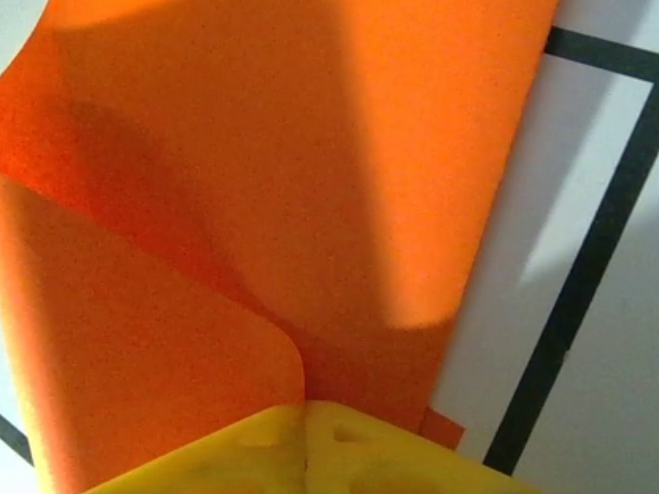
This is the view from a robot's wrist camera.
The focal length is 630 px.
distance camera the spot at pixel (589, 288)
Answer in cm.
The spot at pixel (589, 288) sits about 8.5 centimeters away.
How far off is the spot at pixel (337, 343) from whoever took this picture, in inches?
It's 3.8 inches away.
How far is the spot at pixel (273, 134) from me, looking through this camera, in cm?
Looks like 10.1 centimeters.
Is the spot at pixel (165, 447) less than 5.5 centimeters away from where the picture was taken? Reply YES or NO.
NO
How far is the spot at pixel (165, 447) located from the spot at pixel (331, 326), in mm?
It's about 34 millimeters.
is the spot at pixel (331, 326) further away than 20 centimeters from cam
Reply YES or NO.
NO
